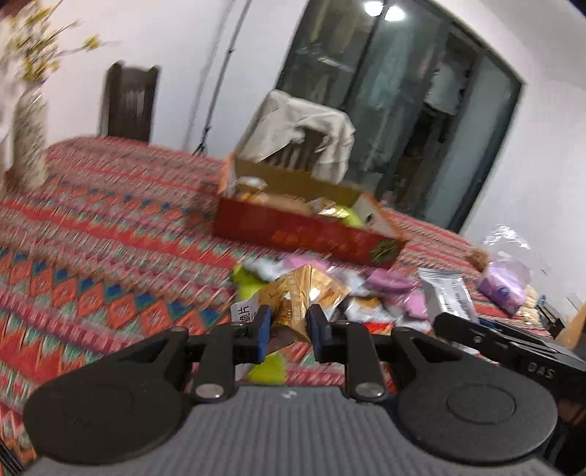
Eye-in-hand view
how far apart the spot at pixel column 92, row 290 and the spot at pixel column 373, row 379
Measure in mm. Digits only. 277
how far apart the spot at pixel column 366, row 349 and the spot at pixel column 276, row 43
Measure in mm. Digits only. 2015
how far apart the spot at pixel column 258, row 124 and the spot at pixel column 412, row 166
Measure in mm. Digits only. 2969
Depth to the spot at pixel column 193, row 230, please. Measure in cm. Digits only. 38.4
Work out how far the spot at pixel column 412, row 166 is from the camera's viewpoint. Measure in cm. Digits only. 349.2
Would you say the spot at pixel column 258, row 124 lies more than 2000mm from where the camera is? no
